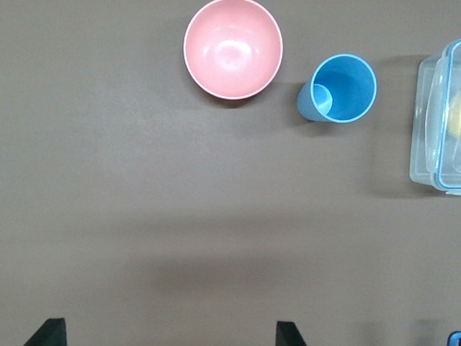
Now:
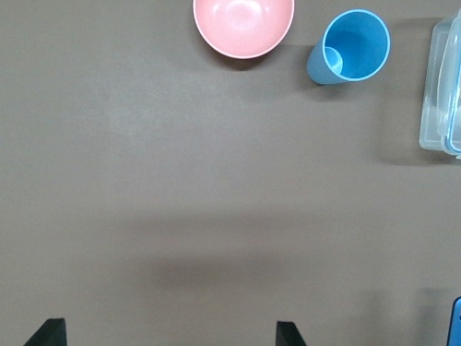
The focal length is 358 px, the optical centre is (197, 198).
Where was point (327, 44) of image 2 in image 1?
[317, 83]
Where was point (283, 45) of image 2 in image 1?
[273, 84]
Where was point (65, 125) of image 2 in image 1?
[58, 163]
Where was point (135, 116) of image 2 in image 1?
[128, 154]
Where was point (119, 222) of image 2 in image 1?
[113, 259]
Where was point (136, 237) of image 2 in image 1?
[131, 273]
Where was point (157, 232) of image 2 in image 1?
[151, 267]
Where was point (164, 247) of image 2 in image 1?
[158, 283]
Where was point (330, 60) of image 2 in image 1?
[320, 97]
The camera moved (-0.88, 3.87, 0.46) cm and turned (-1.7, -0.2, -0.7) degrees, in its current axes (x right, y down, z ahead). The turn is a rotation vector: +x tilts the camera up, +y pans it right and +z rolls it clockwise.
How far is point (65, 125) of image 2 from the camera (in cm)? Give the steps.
Same point in image 1: (58, 163)
Lens distortion: small
Without the rotation = (58, 163) rotated by (1.7, 0.2, 0.7) degrees = (59, 151)
Disparity in y = 151 - 125 = 26 px
Pixels from centre = 151 - 198 = -47 px
Depth = (focal length * move down - pixels from centre * move ahead) / disparity = (358 * 3.87 - (-47) * 0.46) / 26 = (1385.46 - (-21.62)) / 26 = 1407.08 / 26 = 54.1 cm
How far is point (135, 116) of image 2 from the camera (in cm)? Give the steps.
Same point in image 1: (128, 154)
Lens distortion: small
Without the rotation = (128, 154) rotated by (1.7, 0.2, 0.7) degrees = (130, 142)
Disparity in y = 142 - 116 = 26 px
Pixels from centre = 142 - 198 = -56 px
Depth = (focal length * move down - pixels from centre * move ahead) / disparity = (358 * 3.87 - (-56) * 0.46) / 26 = (1385.46 - (-25.76)) / 26 = 1411.22 / 26 = 54.3 cm
